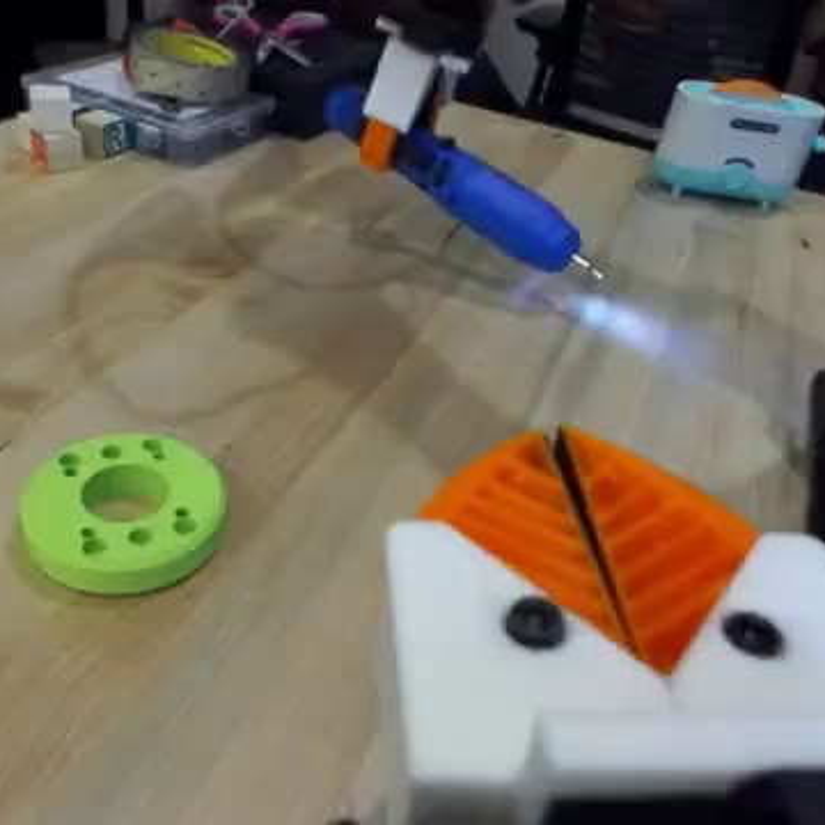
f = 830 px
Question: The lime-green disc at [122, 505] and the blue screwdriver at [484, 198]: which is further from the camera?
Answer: the blue screwdriver

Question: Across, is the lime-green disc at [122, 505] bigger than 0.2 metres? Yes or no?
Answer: no

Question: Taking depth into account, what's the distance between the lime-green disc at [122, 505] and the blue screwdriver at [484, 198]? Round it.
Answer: 12 inches

